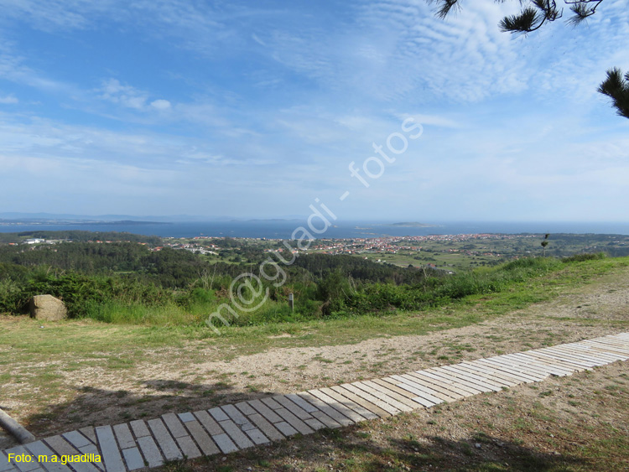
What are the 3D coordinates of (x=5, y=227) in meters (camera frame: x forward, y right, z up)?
(56.31, -47.81, 1.30)

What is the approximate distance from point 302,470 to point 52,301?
8273 millimetres

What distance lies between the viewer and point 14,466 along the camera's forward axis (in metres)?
2.33

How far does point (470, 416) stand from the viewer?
3291 millimetres

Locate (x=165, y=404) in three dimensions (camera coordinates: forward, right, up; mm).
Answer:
(3445, -1409, -1596)

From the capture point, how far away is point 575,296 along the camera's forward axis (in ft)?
32.2

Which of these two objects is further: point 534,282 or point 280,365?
point 534,282

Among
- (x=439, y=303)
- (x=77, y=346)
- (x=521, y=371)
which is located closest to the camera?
(x=521, y=371)

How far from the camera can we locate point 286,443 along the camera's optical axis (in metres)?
2.79

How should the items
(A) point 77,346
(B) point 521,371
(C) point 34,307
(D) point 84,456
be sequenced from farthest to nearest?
(C) point 34,307 → (A) point 77,346 → (B) point 521,371 → (D) point 84,456

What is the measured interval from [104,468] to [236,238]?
120 ft

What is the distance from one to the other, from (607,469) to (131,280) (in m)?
10.3

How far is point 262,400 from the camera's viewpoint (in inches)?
139

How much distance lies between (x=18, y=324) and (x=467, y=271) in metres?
13.7

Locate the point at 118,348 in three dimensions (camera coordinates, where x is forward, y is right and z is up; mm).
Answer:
(5707, -3070, -1762)

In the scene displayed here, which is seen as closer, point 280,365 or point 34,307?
point 280,365

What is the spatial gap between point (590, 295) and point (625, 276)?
3418mm

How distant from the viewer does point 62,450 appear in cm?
254

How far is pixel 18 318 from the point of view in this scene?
8109 mm

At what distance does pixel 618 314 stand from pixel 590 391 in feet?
17.2

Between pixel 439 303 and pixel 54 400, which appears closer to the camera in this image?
pixel 54 400

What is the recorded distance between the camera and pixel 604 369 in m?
4.43

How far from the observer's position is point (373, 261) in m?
20.7
